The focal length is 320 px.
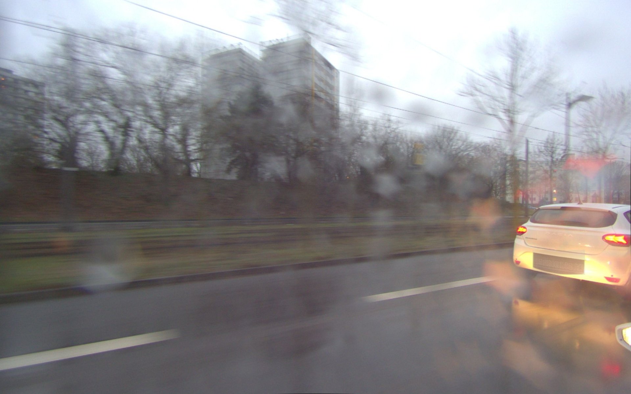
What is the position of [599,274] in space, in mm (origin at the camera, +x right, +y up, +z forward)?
(3976, -1027, 4564)

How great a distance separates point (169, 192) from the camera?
94.1 ft

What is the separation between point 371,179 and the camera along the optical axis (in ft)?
156

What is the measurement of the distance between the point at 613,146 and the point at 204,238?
22.7m

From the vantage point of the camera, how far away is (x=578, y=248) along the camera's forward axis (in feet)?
15.5

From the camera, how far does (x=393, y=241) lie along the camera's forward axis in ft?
31.3

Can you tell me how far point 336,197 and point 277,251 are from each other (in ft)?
102

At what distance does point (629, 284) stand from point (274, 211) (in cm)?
2742

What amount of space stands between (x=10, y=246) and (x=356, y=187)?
123 feet

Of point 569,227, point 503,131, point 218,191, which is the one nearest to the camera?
point 569,227

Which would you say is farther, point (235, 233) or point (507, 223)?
point (235, 233)

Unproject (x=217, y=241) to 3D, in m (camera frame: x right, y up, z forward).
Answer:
(-2.95, -1.19, 9.46)

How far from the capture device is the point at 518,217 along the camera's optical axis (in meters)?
5.42

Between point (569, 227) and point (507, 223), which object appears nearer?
point (569, 227)

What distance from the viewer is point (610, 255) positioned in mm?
4610

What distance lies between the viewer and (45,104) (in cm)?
2488

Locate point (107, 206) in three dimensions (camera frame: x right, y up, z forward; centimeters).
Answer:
(-1551, -50, 2391)

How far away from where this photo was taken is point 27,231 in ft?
40.1

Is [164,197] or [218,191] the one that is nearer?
[164,197]

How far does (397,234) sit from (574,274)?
730 cm

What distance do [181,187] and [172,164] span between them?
3.46 metres

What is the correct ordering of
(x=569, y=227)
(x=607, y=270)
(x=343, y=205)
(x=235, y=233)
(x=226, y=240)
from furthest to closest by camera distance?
(x=343, y=205), (x=235, y=233), (x=226, y=240), (x=569, y=227), (x=607, y=270)

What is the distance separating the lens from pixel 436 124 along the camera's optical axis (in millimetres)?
11835
